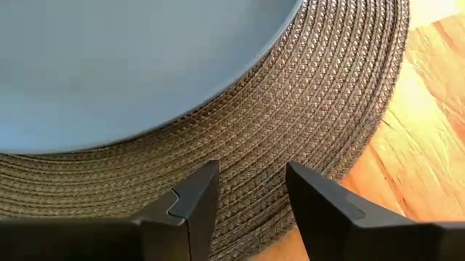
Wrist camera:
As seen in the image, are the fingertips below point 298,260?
No.

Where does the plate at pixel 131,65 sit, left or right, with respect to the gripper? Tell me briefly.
Hmm, left.

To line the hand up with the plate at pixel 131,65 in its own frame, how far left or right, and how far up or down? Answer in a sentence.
You'd move 0.067 meters left and 0.044 meters up.

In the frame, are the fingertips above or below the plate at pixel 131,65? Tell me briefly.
The fingertips appear below the plate at pixel 131,65 in the frame.

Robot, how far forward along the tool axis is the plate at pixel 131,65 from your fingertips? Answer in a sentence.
I'd say 0.039 meters.

